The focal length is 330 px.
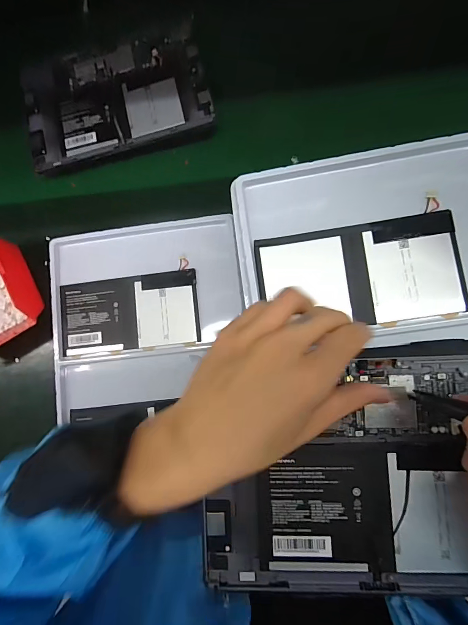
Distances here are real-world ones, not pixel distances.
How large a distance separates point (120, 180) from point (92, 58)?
17.3 cm

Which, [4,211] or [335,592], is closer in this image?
[335,592]

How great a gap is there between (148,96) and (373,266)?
37.8cm

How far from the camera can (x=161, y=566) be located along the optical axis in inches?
11.18

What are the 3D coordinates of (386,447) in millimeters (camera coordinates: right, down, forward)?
(116, 102, 250)

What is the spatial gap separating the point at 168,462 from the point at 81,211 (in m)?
0.429

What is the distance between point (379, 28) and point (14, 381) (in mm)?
692

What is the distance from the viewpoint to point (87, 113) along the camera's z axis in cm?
44.9

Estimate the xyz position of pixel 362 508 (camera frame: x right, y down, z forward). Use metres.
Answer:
(0.096, 0.147, 0.247)

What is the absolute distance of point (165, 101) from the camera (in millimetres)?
441

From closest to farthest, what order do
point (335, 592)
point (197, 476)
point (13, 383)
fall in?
point (197, 476) < point (335, 592) < point (13, 383)

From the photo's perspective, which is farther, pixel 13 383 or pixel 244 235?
pixel 13 383

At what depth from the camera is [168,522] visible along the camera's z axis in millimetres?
336

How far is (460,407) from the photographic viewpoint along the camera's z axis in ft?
0.663

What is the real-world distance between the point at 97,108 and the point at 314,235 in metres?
0.362

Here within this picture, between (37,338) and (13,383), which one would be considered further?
(37,338)

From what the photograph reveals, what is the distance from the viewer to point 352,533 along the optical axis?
0.804ft

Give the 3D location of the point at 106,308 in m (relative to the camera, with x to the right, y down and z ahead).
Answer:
(-0.162, -0.005, 0.416)

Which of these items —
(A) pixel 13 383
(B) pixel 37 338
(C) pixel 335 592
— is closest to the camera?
(C) pixel 335 592

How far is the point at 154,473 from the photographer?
19.7cm

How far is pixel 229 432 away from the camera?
0.185m

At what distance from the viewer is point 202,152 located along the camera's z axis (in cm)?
45.9

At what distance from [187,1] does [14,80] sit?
0.667 metres
